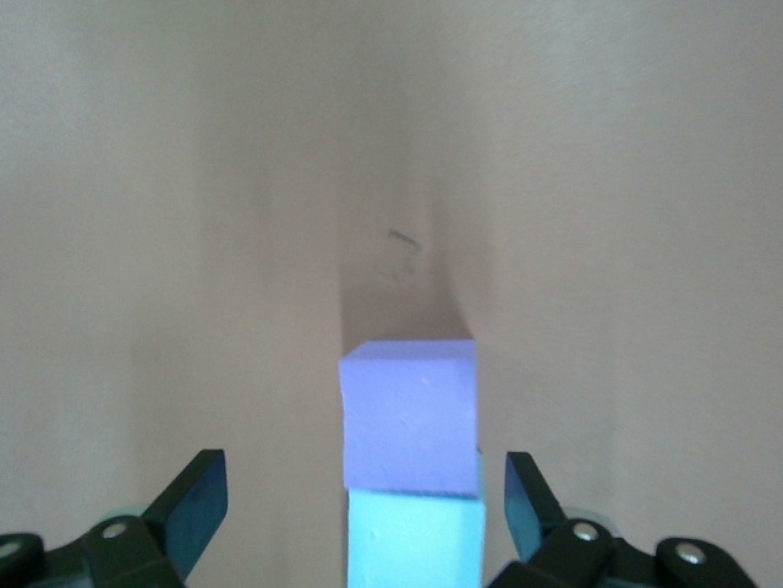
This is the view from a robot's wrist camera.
finger-to-light blue block at (409, 539) gap:
6.4 cm
the purple block at (409, 391) lateral offset from jaws:
1.6 cm right
Cam view up-or-down from the tool axis for the purple block at (409, 391):
Up
